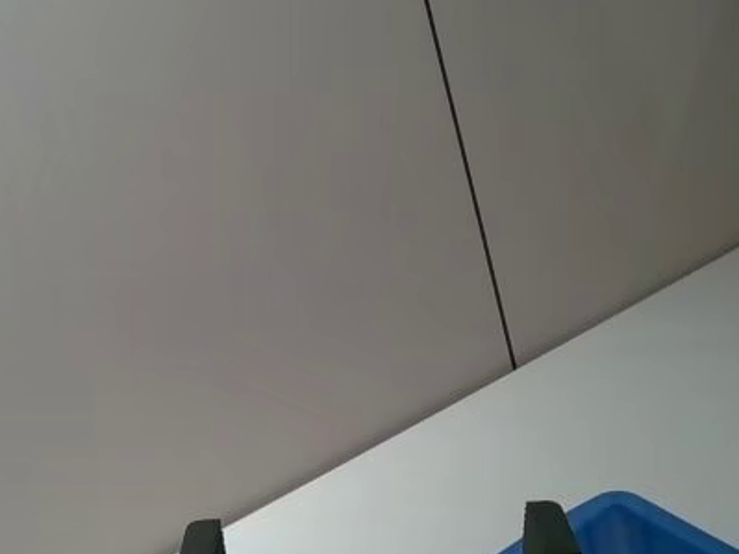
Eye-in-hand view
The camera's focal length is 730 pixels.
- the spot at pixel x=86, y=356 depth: 48 cm
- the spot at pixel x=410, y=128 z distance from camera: 58 cm
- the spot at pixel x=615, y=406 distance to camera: 56 cm
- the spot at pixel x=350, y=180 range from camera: 56 cm
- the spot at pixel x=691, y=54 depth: 71 cm
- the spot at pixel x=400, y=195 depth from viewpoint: 58 cm
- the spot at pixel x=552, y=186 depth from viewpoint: 66 cm
